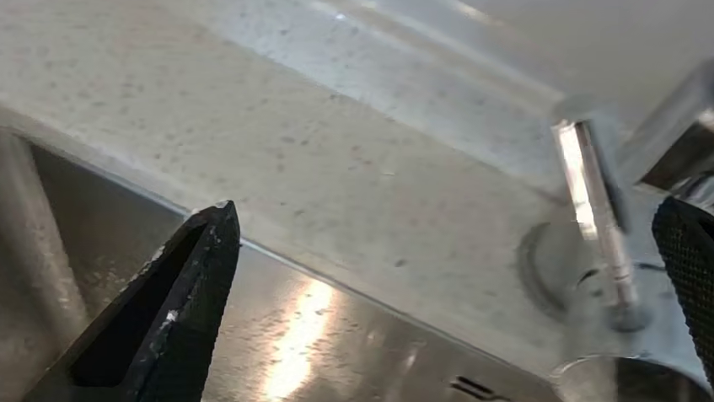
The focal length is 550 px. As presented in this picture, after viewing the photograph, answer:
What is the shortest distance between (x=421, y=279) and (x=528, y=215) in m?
0.068

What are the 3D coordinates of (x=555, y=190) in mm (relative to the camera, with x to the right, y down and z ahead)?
(101, -5, 270)

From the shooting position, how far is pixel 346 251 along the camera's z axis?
0.755ft

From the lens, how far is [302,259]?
0.226m

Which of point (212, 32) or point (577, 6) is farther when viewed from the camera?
point (212, 32)

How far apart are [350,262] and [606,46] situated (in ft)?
0.454

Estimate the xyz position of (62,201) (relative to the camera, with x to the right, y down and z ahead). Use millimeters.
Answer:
(-136, 1, 265)

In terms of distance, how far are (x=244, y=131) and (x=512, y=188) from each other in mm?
130

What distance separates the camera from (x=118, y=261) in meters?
0.289

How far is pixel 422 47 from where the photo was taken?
0.252 m

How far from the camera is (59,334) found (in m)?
0.383

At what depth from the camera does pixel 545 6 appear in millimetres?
219

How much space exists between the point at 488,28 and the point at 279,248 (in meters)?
0.129

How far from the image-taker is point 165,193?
0.232 metres

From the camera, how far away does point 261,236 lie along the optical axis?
0.227 m

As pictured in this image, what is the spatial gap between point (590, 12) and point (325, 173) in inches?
5.06

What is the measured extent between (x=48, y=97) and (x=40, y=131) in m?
0.016

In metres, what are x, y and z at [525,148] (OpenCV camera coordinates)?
(0.083, -0.025, 0.262)

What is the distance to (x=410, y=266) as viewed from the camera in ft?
0.758
